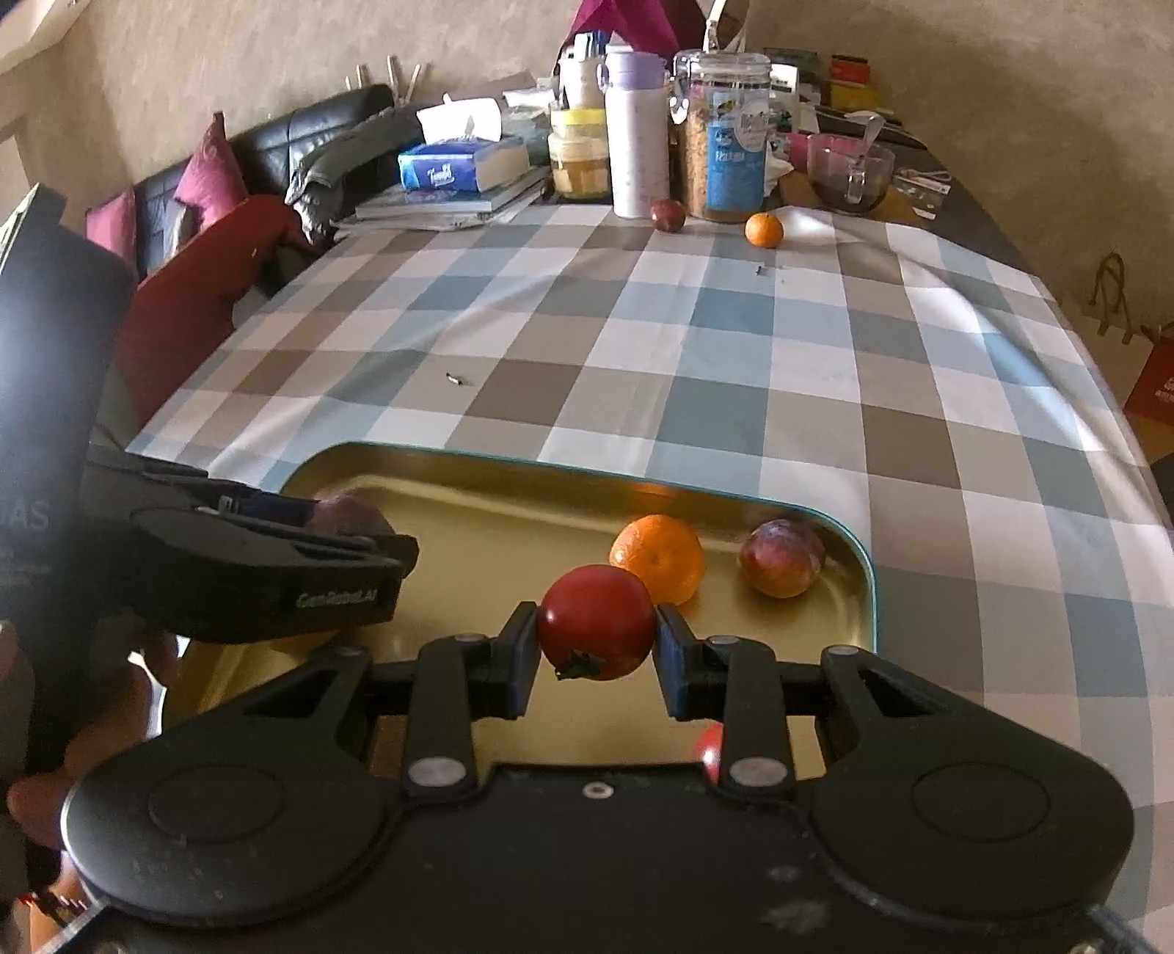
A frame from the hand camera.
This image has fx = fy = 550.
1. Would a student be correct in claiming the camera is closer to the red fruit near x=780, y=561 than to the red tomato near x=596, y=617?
no
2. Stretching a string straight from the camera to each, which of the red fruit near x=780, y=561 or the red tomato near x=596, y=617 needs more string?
the red fruit
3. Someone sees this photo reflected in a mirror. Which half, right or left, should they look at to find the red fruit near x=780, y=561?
left
